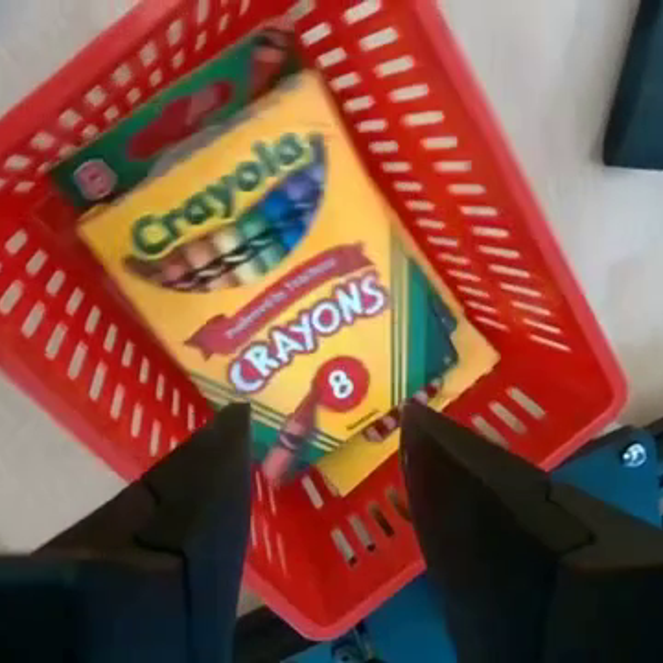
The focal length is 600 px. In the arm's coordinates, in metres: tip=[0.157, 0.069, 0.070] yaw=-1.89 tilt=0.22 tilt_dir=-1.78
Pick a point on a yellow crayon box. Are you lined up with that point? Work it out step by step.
Yellow crayon box: pixel (279, 277)
Going straight down, the gripper lands at: (266, 321)
Error right in the image ~ 0.003 m
Error up in the image ~ 0.013 m
Image right, in the arm's axes = (cos(yaw), sin(yaw)) = (cos(-1.89), sin(-1.89)) = (-0.314, -0.949)
Image up, in the arm's axes = (-sin(yaw), cos(yaw)) = (0.949, -0.314)
Move = error right * image right + error up * image up = 0.003 * (-0.314, -0.949) + 0.013 * (0.949, -0.314) = (0.011, -0.007) m
New position = tip + move = (0.157, 0.069) + (0.011, -0.007) = (0.168, 0.062) m
Distance to move = sqrt(0.011**2 + (-0.007)**2) = 0.013 m
Lined up (within 0.02 m)? 0.013 < 0.02, so yes
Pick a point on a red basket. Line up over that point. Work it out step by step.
Red basket: pixel (81, 367)
Going straight down, the gripper lands at: (266, 321)
Error right in the image ~ -0.048 m
Error up in the image ~ 0.000 m
Image right, in the arm's axes = (cos(yaw), sin(yaw)) = (cos(-1.89), sin(-1.89)) = (-0.314, -0.949)
Image up, in the arm's axes = (-sin(yaw), cos(yaw)) = (0.949, -0.314)
Move = error right * image right + error up * image up = -0.048 * (-0.314, -0.949) + 0.000 * (0.949, -0.314) = (0.015, 0.046) m
New position = tip + move = (0.157, 0.069) + (0.015, 0.046) = (0.172, 0.115) m
Distance to move = sqrt(0.015**2 + 0.046**2) = 0.048 m
Lined up before moving (within 0.02 m)? 0.048 >= 0.02, so no
